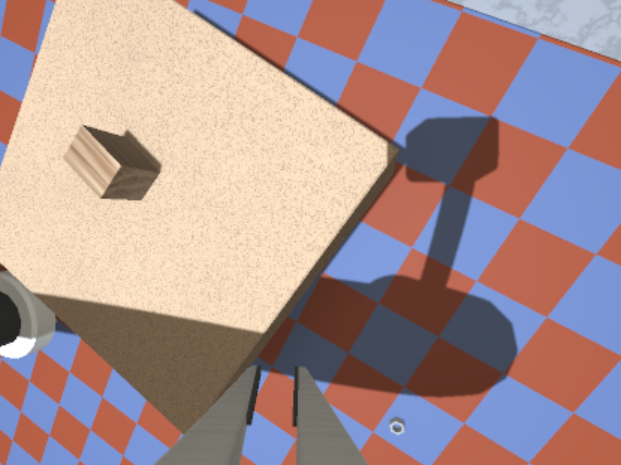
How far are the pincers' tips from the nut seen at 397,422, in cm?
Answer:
13.8
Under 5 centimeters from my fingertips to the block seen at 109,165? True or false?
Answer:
False.
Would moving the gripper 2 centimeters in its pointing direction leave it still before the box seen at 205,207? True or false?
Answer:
True.
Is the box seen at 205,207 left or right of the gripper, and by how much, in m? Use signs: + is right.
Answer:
-0.035
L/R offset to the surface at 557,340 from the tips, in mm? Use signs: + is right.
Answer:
171
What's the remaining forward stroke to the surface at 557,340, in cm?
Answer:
5.3
